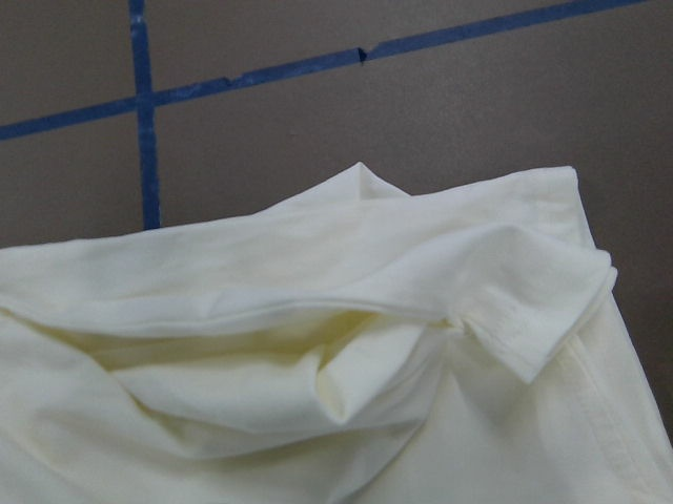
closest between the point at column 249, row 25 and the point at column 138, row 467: the point at column 138, row 467
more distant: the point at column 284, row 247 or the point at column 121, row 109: the point at column 121, row 109
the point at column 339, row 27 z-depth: 11 in
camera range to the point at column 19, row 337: 9 in
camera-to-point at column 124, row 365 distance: 8 in
